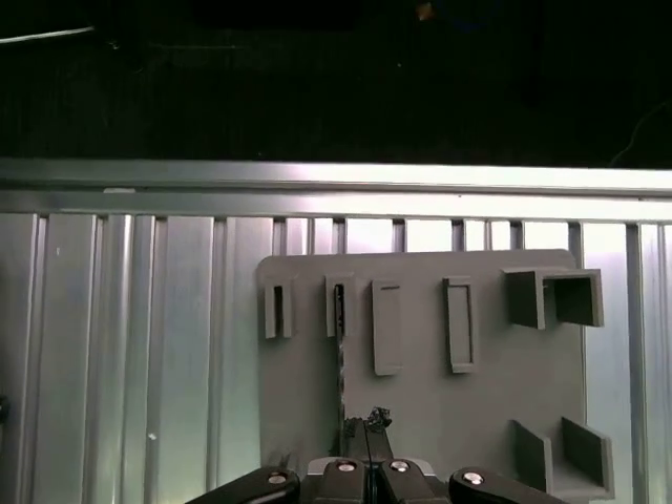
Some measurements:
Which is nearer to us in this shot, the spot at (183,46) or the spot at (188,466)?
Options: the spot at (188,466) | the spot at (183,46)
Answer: the spot at (188,466)
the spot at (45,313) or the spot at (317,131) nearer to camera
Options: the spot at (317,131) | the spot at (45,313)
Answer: the spot at (45,313)
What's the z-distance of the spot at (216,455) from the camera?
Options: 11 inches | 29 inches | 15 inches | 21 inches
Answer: 11 inches
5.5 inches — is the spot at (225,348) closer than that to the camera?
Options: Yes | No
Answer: No
